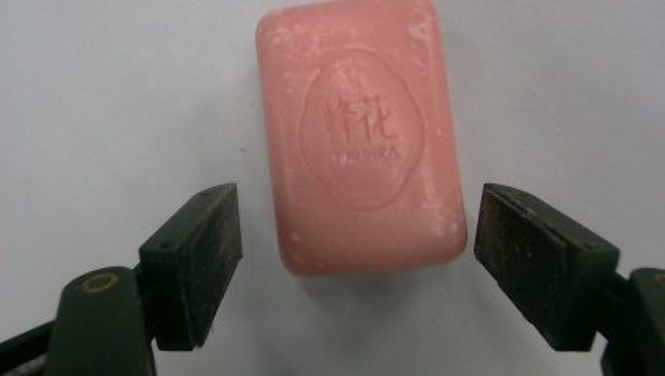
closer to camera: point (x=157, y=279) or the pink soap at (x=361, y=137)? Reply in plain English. Between point (x=157, y=279) and the pink soap at (x=361, y=137), the one that comes first in depth is point (x=157, y=279).
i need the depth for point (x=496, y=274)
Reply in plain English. Point (x=496, y=274) has a depth from the camera of 3.3 inches.
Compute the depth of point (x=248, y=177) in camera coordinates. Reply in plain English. The depth of point (x=248, y=177) is 4.7 inches.
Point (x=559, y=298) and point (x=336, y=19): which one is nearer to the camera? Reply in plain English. Checking point (x=559, y=298) against point (x=336, y=19), the one with less depth is point (x=559, y=298).
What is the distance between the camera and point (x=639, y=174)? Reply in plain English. Along the camera's viewing axis, point (x=639, y=174) is 4.5 inches out.
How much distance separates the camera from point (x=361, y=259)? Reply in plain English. From the viewpoint of this photo, point (x=361, y=259) is 3.5 inches away.
